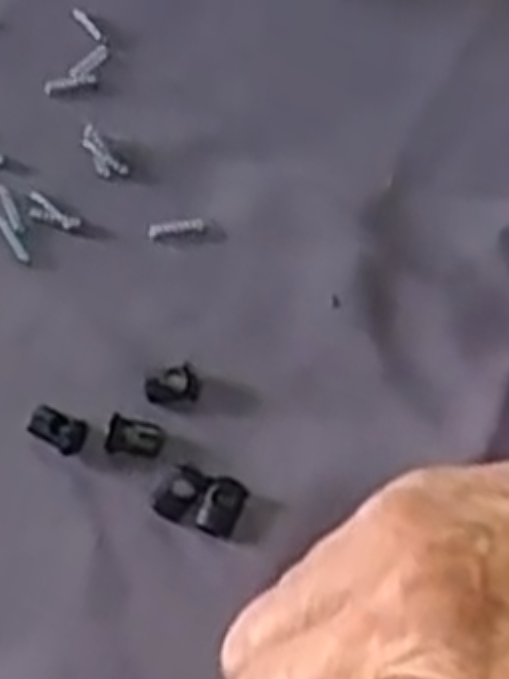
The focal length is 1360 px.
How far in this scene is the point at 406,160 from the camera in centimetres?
39.8

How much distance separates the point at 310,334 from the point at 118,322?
0.052m

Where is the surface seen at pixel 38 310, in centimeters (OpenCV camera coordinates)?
(-5.9, -0.8, 37.2)

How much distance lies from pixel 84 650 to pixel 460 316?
13.3cm

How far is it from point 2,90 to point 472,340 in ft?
0.516

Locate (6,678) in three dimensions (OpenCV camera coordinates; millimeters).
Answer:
(-58, 77, 327)

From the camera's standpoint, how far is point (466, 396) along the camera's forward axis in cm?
37.0

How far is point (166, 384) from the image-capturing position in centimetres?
36.1

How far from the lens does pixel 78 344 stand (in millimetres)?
367

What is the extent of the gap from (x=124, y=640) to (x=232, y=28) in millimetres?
192

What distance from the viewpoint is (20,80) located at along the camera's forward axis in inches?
15.96

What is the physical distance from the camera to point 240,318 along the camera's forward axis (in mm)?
375

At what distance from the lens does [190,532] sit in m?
0.345

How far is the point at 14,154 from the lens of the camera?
39.3 cm

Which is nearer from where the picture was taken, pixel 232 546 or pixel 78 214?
pixel 232 546

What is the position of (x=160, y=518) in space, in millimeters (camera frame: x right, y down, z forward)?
(-23, 44, 347)

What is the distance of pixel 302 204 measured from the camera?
1.275 feet

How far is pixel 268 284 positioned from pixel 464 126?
0.271 feet

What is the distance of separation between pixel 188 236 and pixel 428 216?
0.070 metres
